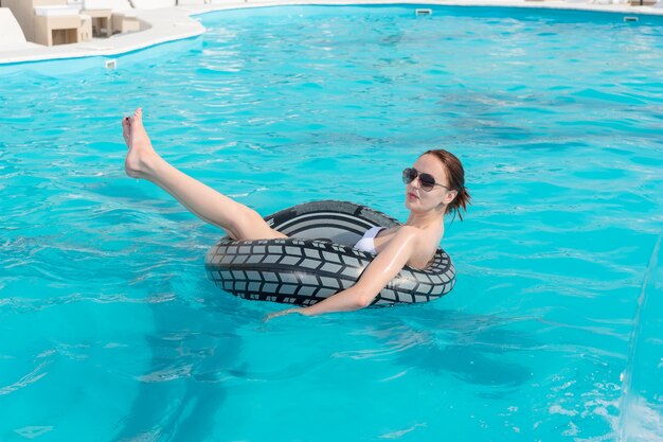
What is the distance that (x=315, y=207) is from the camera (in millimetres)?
4594

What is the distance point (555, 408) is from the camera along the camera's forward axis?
3.44m

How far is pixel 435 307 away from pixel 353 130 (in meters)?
4.29

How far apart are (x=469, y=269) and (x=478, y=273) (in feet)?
0.25

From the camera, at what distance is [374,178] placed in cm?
690

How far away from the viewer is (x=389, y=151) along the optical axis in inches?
304

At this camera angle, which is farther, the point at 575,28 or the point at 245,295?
the point at 575,28

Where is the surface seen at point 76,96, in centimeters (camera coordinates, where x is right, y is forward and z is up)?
(-292, 966, 142)

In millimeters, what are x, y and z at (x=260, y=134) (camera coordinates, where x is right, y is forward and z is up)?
(-701, 8281, 852)

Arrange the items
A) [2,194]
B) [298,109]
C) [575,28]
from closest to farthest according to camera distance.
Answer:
1. [2,194]
2. [298,109]
3. [575,28]

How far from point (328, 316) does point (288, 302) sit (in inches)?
8.1

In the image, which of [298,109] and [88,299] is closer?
[88,299]

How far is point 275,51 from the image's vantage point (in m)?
13.6

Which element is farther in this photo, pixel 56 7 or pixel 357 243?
pixel 56 7

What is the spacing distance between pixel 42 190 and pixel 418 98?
16.7 feet

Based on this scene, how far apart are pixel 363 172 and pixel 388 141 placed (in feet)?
3.55

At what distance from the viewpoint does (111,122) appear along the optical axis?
335 inches

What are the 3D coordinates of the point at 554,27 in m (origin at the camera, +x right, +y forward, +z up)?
(4.59, 17.39, 3.99)

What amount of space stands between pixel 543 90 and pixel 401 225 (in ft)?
22.5

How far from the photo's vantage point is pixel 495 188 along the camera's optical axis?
6.73 m

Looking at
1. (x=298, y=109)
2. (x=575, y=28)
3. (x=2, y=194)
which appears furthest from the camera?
(x=575, y=28)

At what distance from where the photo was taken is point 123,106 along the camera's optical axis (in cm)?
924

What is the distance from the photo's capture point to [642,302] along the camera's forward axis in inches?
183
